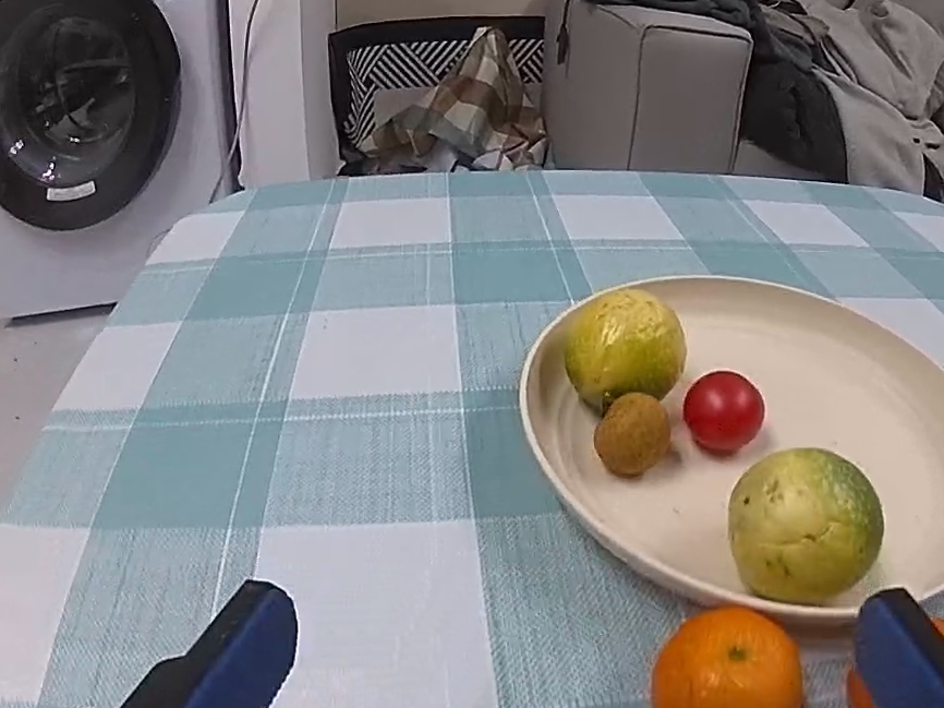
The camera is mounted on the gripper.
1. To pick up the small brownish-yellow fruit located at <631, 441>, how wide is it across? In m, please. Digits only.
0.03
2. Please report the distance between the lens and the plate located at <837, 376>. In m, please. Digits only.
0.31
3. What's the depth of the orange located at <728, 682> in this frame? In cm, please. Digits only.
15
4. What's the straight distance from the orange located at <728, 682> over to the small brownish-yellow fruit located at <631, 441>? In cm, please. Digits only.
10
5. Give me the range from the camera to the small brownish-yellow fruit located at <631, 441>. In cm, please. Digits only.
23
